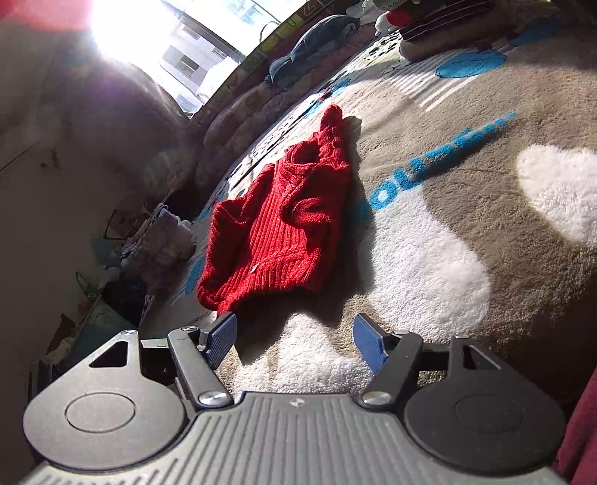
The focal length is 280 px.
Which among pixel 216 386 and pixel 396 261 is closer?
pixel 216 386

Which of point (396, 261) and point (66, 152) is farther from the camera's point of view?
point (66, 152)

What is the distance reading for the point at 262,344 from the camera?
0.789 ft

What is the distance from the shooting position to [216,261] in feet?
1.16

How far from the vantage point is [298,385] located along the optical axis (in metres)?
0.18

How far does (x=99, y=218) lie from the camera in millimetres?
1779

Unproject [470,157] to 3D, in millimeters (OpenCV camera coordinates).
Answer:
(130, -70, 168)

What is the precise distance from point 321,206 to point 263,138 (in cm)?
108.2

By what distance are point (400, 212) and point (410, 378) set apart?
0.515 feet

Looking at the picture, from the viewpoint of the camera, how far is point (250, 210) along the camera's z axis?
0.41 metres

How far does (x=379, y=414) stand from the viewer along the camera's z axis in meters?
0.05

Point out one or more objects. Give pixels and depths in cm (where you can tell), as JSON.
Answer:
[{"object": "brown fleecy blanket", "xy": [466, 187], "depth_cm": 16.0}, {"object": "red ribbed knit sweater", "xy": [276, 228]}]

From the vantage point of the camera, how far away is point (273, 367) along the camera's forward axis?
21.2cm

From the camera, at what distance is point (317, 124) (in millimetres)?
558

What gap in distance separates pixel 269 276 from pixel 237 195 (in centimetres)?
53.7

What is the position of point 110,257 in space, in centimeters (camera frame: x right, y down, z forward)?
(-129.4, 4.3, 164.4)

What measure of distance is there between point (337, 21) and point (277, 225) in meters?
1.28

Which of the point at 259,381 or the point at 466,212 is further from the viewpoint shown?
the point at 259,381
